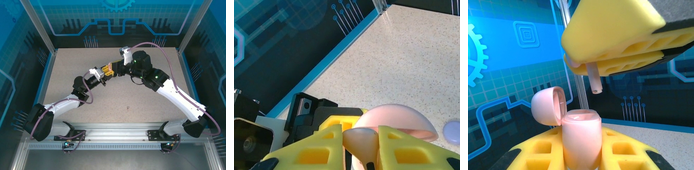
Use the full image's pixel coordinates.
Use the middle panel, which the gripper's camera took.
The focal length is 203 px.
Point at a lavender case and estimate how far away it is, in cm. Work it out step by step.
Position in the image: (456, 132)
Edge pixels: (456, 120), (456, 145)
Size in pixels = 145 − 120 = 25 px
True size ≈ 5.1 cm
Distance = focal length × true size ÷ size in pixels = 203 × 5.1 ÷ 25 = 41.4 cm
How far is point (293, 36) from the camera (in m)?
0.698
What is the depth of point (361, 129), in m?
0.088
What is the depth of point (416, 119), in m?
0.108
